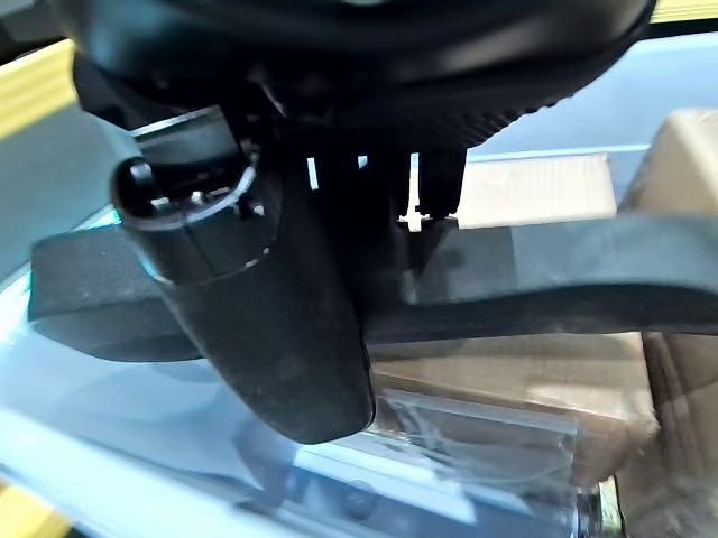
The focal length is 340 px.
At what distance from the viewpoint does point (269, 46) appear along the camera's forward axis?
0.144 feet

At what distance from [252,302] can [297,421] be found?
1.70 inches

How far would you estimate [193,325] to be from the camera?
0.065 meters

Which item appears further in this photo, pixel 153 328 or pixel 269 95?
pixel 153 328

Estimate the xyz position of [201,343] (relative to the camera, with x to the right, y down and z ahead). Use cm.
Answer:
(-3.2, 1.3, 6.9)

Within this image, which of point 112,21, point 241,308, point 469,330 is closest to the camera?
point 112,21

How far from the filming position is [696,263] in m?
0.079

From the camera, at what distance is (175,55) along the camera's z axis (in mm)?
44

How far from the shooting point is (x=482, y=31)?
43mm

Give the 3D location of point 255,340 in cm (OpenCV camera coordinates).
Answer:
(-2.0, 1.2, 6.7)

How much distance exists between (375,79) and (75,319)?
0.095 meters

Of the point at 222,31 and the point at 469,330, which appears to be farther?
the point at 469,330

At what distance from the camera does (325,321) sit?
73 mm

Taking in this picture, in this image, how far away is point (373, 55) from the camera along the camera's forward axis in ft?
0.150

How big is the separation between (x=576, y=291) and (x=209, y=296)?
7.9cm

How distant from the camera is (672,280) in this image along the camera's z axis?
77mm

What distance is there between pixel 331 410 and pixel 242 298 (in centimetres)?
4.3

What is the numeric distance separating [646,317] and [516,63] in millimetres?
74

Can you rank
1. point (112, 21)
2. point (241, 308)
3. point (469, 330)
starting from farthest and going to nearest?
1. point (469, 330)
2. point (241, 308)
3. point (112, 21)

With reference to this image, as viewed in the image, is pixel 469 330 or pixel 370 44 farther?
pixel 469 330

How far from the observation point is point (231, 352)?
0.069m

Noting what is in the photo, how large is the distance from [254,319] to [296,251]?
0.016 m

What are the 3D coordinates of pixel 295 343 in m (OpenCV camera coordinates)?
(-0.013, 0.014, 0.070)
